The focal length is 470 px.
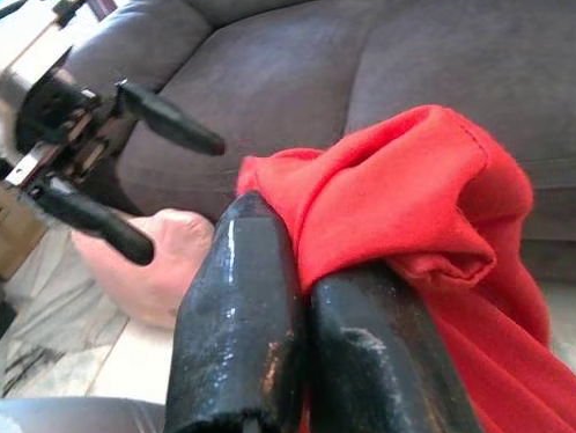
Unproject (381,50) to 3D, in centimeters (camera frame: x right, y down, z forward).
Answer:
(15.3, -27.6, 79.4)

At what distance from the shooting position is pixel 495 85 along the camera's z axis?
2.124 feet

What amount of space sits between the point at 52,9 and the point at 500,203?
0.237 meters

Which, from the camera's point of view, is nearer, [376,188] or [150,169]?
[376,188]

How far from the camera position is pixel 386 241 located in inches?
2.46

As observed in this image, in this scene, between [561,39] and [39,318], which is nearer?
[561,39]

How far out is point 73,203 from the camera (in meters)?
0.250

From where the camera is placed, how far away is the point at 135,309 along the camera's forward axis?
1.068 meters

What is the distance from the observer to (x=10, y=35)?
8.44 inches

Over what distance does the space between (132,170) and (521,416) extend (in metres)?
0.896

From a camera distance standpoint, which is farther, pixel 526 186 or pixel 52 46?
pixel 52 46

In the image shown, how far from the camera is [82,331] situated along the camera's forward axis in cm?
122.3

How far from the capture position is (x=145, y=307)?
1.034m

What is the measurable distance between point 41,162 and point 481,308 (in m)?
0.236

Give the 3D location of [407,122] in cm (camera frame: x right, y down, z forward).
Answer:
(1.9, -1.5, 7.8)

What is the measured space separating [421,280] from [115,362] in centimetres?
119.3

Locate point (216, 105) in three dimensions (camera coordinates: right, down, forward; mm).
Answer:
(-133, -205, 866)

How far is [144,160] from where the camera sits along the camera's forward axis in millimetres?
894

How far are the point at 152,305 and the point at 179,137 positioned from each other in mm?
799

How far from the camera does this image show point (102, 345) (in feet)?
3.830

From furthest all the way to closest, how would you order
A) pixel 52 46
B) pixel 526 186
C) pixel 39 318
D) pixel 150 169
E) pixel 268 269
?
1. pixel 39 318
2. pixel 150 169
3. pixel 52 46
4. pixel 526 186
5. pixel 268 269

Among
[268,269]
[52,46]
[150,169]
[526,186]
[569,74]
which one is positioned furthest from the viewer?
[150,169]

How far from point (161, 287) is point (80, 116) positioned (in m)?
0.732
